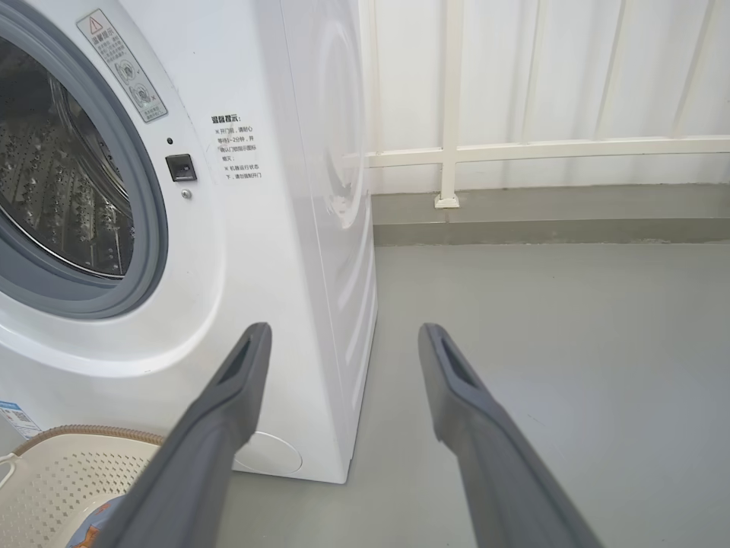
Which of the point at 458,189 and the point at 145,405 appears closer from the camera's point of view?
the point at 145,405

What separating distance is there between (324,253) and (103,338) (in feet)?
0.989

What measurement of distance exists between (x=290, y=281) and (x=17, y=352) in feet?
1.374

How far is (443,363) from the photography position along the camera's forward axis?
9.0 cm

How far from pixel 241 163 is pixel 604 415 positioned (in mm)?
646

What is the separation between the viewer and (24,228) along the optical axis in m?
0.455

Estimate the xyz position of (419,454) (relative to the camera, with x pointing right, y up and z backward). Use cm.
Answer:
(8.1, -27.0, -56.7)

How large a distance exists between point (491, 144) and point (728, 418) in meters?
0.799

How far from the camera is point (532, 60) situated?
0.966 m

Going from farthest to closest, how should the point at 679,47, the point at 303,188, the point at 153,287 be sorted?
the point at 679,47 → the point at 153,287 → the point at 303,188

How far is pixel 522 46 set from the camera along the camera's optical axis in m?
0.961

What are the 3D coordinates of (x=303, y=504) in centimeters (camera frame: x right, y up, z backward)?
(-8.4, -31.9, -50.8)

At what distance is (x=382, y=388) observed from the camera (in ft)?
2.221

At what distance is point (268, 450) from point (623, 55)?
118.2 centimetres

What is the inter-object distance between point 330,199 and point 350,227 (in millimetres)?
110

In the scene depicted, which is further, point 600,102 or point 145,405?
point 600,102

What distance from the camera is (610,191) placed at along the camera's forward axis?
115.5 cm

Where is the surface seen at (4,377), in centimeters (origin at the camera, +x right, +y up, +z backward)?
(-52.5, -15.2, -48.7)

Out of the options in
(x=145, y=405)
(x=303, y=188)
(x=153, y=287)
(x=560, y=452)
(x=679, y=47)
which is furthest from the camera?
(x=679, y=47)

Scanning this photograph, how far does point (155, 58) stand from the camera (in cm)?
25.2

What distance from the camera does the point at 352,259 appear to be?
529 mm

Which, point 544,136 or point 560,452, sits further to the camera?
point 544,136

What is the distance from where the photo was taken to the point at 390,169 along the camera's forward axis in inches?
45.65
